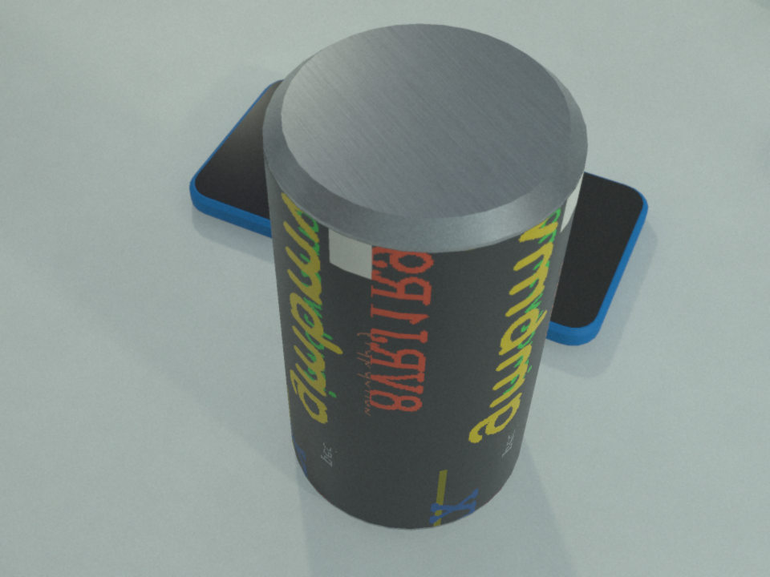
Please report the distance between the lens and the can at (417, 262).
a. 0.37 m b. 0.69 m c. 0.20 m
c. 0.20 m
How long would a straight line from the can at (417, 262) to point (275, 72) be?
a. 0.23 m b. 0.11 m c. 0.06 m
a. 0.23 m
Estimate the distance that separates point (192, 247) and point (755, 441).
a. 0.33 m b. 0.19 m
b. 0.19 m
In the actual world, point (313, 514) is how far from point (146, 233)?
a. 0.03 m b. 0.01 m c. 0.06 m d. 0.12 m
d. 0.12 m
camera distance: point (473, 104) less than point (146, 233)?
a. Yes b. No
a. Yes
